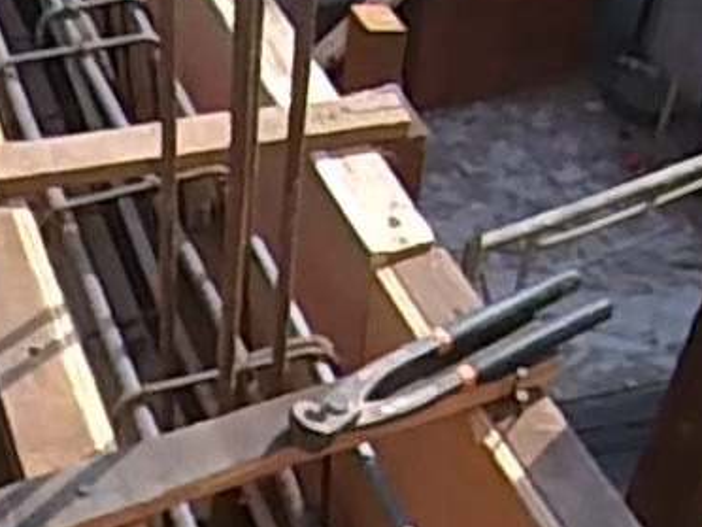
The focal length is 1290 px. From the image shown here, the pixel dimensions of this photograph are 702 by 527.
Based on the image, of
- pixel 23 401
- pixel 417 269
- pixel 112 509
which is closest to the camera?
pixel 112 509

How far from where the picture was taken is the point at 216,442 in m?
0.689

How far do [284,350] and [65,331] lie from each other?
0.134 meters

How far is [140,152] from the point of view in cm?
86.4

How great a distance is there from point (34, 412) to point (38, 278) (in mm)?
101

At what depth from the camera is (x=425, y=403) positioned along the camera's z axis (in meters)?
0.714

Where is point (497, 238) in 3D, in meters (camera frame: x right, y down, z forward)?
(0.335, -0.056, 2.948)

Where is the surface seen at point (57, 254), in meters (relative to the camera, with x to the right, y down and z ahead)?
(-0.203, -0.007, 0.888)

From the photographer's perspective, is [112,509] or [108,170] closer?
[112,509]

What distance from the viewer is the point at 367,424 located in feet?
2.285

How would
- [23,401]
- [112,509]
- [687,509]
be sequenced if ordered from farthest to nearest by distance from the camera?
[687,509]
[23,401]
[112,509]

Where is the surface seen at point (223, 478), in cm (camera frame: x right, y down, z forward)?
(-6.7, 11.3, 67.7)

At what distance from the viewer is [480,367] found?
2.403 ft

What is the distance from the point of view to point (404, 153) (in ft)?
3.033

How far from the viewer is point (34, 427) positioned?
72.5 cm

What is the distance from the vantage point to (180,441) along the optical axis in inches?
27.10

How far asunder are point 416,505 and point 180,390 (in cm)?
16.1

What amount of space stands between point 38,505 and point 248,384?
18.3 centimetres

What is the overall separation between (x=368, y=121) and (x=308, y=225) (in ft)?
0.279

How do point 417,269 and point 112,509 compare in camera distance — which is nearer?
point 112,509

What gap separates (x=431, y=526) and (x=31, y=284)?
0.286 m

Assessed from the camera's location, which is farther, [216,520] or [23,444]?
[216,520]

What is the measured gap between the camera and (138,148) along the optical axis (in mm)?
869
